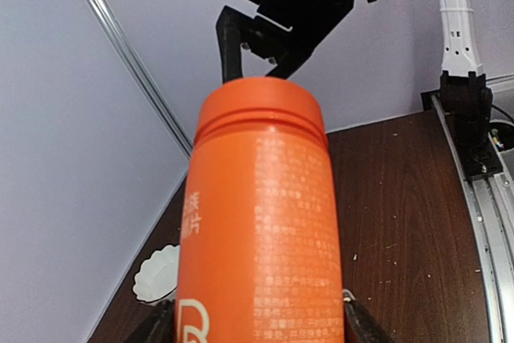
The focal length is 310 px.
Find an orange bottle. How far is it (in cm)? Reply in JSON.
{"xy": [260, 305], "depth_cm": 6.8}
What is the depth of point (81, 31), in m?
0.710
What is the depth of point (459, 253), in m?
0.351
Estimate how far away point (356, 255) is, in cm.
43.8
